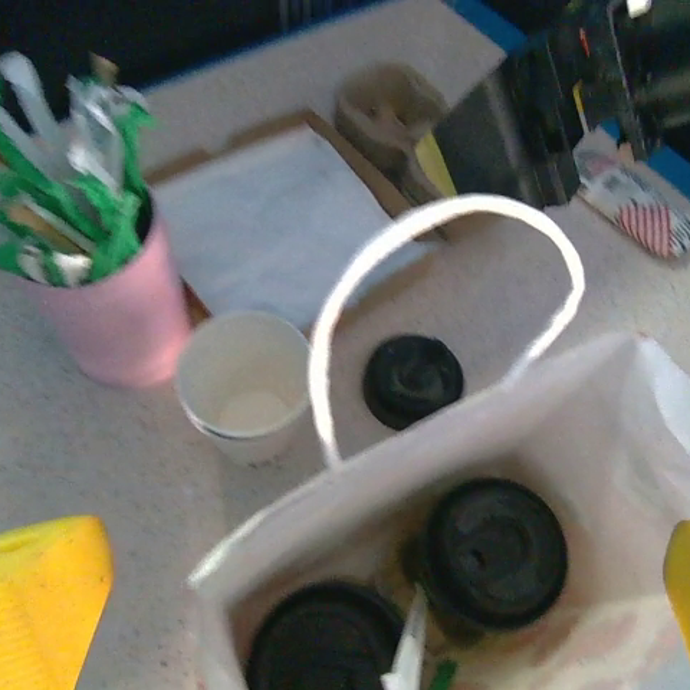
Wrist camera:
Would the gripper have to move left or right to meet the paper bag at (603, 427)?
right

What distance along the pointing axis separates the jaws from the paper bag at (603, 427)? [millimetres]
172

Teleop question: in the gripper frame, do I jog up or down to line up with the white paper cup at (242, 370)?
down

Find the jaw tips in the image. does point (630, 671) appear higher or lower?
lower

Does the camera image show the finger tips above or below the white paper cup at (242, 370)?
below

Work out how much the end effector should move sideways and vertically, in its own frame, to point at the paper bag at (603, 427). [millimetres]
right 112, then down 97

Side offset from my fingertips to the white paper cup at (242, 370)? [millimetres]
left 110

